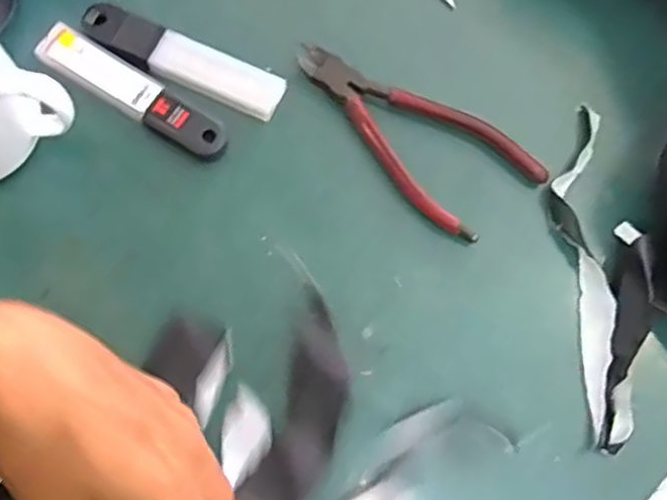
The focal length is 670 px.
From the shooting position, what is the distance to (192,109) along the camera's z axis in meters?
0.39

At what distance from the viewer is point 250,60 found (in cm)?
41.0

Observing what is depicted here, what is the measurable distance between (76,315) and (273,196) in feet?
0.42

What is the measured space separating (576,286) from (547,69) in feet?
0.48

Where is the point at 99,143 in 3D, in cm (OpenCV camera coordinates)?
(-13.8, -6.3, 39.0)

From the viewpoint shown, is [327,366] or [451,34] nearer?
[327,366]

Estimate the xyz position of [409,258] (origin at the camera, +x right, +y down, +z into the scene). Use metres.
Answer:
(0.043, 0.005, 0.383)

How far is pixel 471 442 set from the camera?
13.95 inches

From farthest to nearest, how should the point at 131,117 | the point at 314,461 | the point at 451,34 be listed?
the point at 451,34 > the point at 131,117 > the point at 314,461

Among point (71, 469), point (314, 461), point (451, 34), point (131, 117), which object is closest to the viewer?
point (71, 469)

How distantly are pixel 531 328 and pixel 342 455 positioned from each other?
0.407ft

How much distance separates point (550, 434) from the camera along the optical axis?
36.1 centimetres

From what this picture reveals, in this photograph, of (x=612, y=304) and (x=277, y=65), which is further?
(x=277, y=65)

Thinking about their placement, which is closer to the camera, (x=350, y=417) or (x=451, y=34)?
(x=350, y=417)

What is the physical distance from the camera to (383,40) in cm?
42.4

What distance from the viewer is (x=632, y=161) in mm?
414

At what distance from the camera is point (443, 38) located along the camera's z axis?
431 mm

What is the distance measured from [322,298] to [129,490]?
0.17 meters

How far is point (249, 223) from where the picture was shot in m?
0.38

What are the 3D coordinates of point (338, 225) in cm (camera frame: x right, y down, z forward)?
(0.2, -1.4, 38.3)

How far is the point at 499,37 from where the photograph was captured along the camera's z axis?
17.04 inches

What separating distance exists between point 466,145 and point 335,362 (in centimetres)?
15.0
